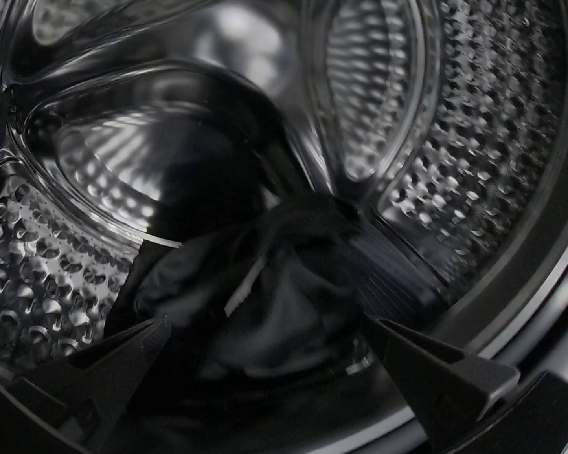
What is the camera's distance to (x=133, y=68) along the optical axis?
11.5 cm

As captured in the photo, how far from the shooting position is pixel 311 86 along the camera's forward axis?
17.6cm

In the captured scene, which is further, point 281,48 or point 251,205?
point 251,205

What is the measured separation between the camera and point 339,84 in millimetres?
191

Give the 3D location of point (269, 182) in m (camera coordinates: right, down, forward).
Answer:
(-0.017, -0.051, 0.232)

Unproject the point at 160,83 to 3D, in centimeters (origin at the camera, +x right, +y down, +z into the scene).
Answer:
(-10.4, -12.5, 13.1)

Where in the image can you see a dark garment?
(277, 300)

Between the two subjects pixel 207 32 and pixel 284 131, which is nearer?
pixel 207 32

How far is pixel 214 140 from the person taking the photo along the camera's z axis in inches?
7.32

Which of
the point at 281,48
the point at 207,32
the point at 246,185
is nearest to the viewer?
the point at 207,32

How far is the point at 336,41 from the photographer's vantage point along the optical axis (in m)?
0.159

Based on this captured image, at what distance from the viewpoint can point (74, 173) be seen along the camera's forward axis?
0.144 m

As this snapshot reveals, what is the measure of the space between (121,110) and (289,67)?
6.38 inches

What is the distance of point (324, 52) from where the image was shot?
160 millimetres

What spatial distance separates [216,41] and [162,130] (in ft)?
0.316

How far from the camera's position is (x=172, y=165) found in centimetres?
18.8

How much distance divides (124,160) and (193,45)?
0.130m

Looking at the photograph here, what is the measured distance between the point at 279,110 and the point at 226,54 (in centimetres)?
7.2
